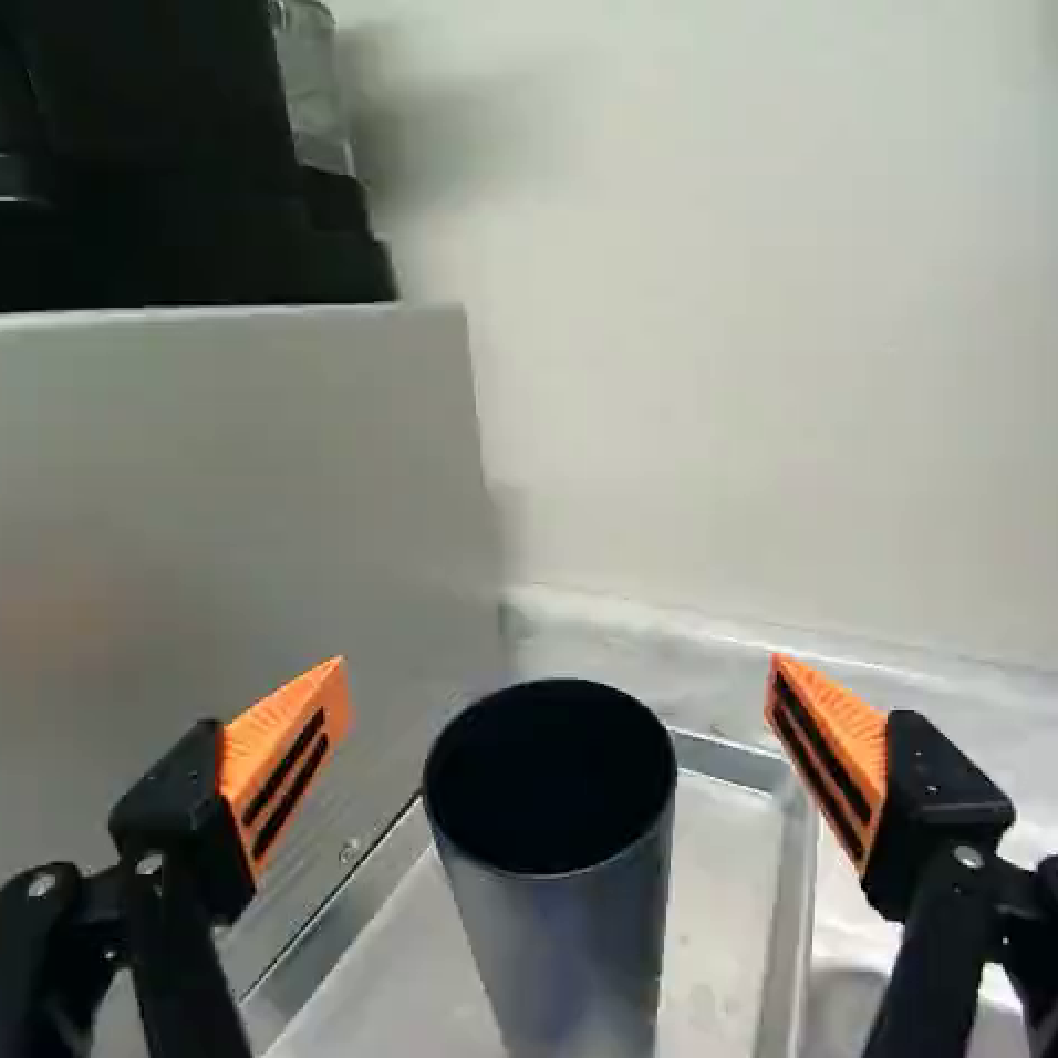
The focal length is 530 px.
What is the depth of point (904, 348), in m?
0.297
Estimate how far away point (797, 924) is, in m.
0.270
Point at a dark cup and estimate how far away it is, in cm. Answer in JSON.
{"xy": [574, 928], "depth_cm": 15.9}
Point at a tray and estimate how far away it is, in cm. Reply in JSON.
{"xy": [722, 882], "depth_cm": 31.2}
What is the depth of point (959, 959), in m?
0.086
